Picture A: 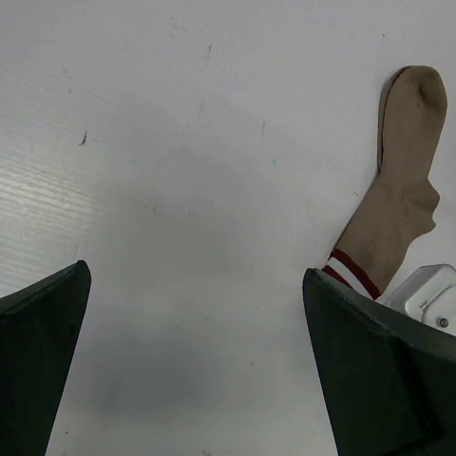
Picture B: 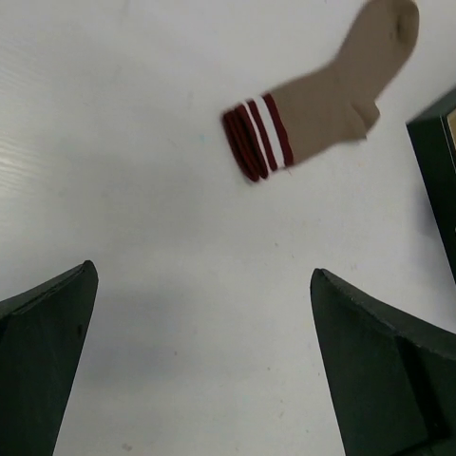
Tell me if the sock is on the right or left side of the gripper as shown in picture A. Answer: right
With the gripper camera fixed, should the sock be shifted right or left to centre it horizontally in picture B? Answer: left
